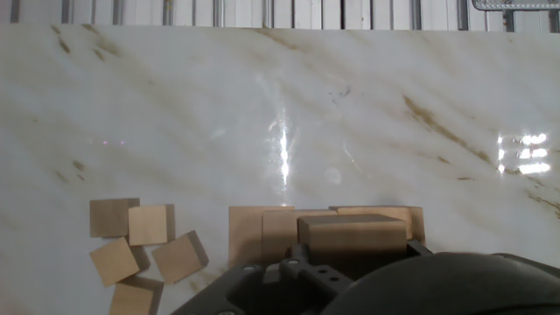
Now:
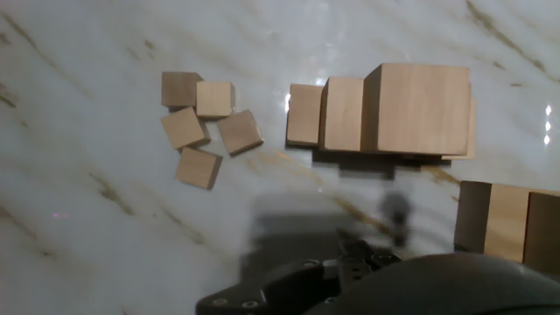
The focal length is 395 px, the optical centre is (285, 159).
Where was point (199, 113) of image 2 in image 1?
[132, 243]
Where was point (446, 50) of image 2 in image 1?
[389, 148]
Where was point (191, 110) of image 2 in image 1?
[123, 241]
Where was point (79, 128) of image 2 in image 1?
[2, 264]
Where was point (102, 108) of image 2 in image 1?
[28, 241]
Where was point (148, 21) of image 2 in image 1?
[75, 142]
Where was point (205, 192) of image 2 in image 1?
out of view
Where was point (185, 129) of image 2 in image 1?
[118, 264]
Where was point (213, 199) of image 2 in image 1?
out of view
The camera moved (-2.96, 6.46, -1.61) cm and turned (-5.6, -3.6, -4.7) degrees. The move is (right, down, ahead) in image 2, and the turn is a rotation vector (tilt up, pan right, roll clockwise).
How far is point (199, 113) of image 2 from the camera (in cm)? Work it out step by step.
In image 1: (132, 243)
Lens distortion: small
With the camera's turn undone = (132, 243) rotated by (5.6, 3.6, 4.7) degrees = (157, 191)
Parallax in y = 191 - 113 = 78 px
Pixels from centre = 191 - 159 = 32 px
Depth = (focal length * move down - pixels from centre * move ahead) / parallax = (395 * 6.46 - 32 * (-1.61)) / 78 = (2551.7 - (-51.52)) / 78 = 2603.22 / 78 = 33.4 cm
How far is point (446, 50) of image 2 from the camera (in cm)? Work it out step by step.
In image 1: (389, 148)
Lens distortion: small
With the camera's turn undone = (389, 148) rotated by (5.6, 3.6, 4.7) degrees = (419, 118)
Parallax in y = 118 - 50 = 68 px
Pixels from centre = 118 - 159 = -41 px
Depth = (focal length * move down - pixels from centre * move ahead) / parallax = (395 * 6.46 - (-41) * (-1.61)) / 68 = (2551.7 - 66.01) / 68 = 2485.69 / 68 = 36.6 cm
